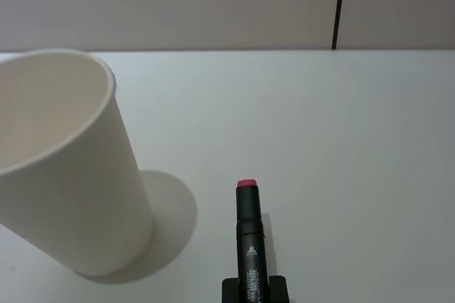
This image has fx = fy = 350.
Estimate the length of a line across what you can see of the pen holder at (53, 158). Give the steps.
True size ≈ 13.2 cm
Edges: (17, 57), (75, 270)
Size in pixels = √((75 − 17)² + (270 − 57)²) = 221 px
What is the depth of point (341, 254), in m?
0.232
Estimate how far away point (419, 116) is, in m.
0.287
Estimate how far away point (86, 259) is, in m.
0.215
